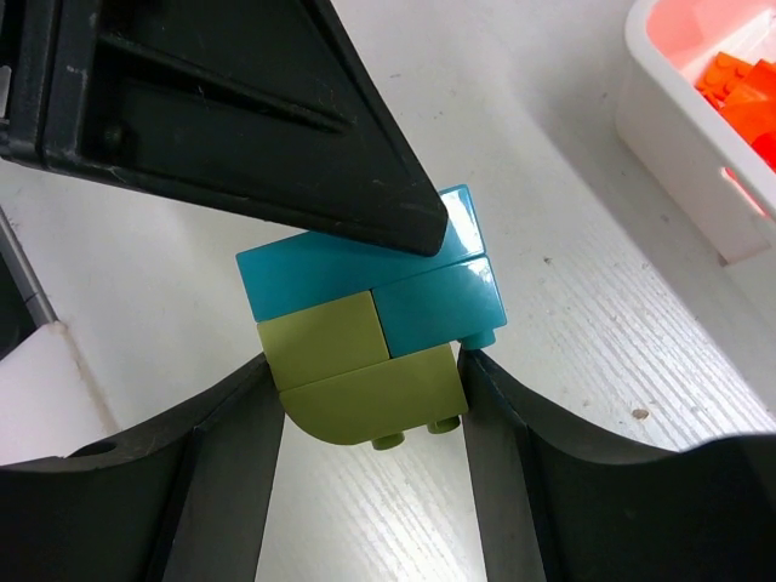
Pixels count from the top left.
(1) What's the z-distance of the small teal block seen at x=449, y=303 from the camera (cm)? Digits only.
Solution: 12.3
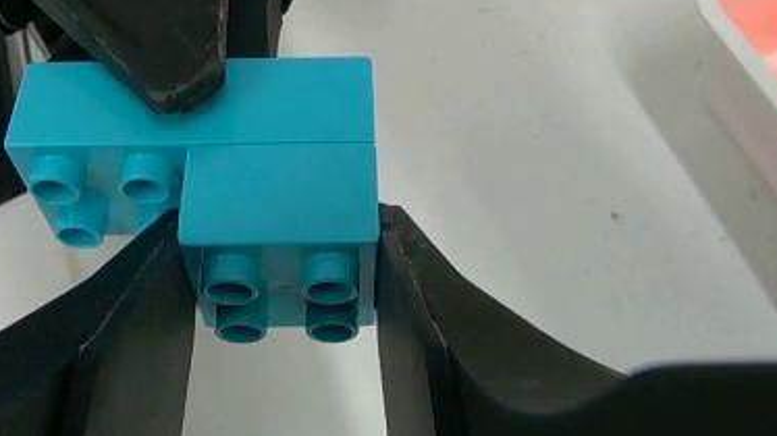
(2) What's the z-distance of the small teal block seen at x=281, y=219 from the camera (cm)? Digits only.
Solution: 13.1
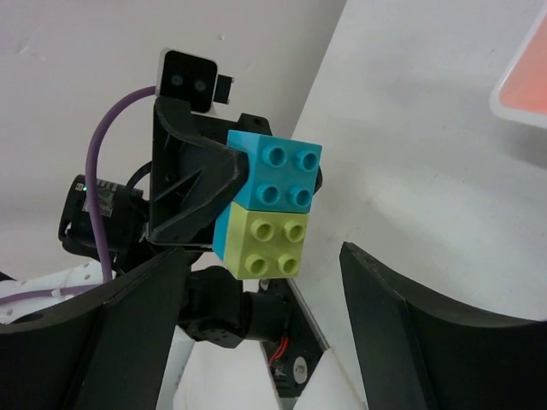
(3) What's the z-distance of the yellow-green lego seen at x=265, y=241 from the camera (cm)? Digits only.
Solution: 14.4
